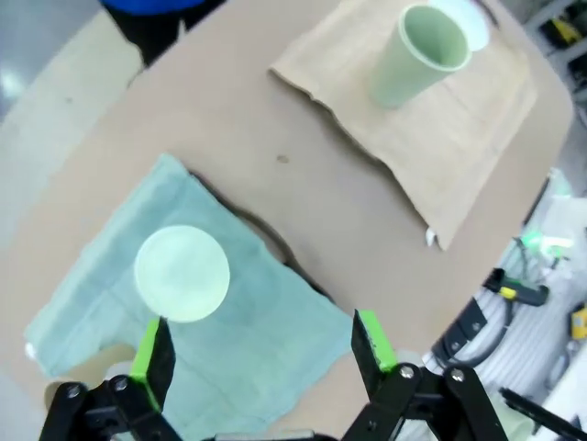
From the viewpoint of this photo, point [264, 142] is 17.3 in away.
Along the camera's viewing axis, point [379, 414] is 3.1 in out.
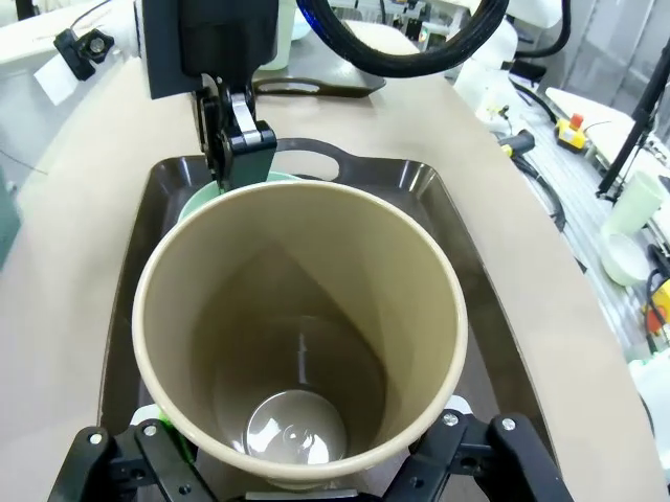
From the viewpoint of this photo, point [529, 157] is 31.2 in away.
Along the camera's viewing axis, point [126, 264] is 10.2 in out.
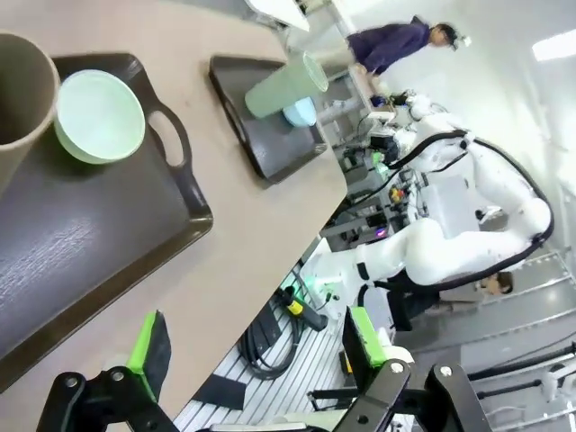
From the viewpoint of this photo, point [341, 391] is 25.3 in away.
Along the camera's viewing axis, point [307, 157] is 31.6 in out.
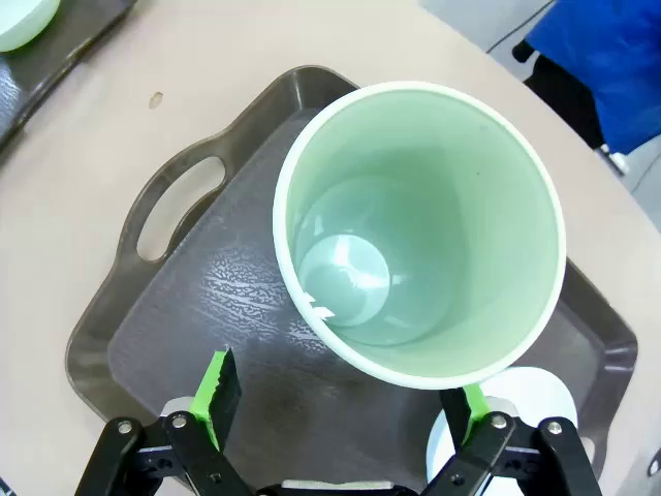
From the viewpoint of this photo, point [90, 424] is 8.5 in away.
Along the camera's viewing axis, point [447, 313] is 6.0 in out.
